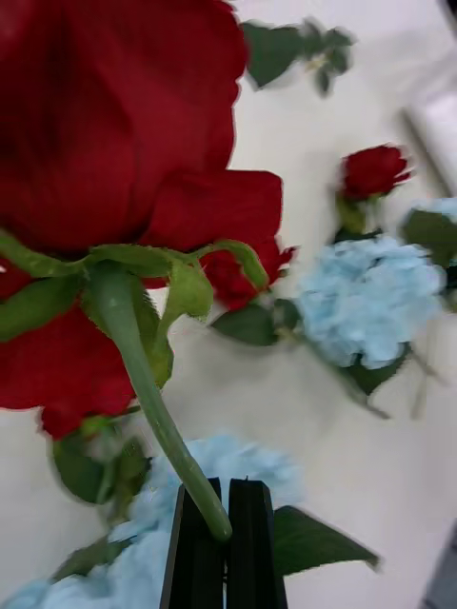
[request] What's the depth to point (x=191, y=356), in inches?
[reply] 13.6in
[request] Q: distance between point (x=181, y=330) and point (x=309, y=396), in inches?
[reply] 6.4in
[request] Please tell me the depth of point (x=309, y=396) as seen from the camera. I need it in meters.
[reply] 0.404m
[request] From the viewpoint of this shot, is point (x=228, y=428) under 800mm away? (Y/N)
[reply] Y
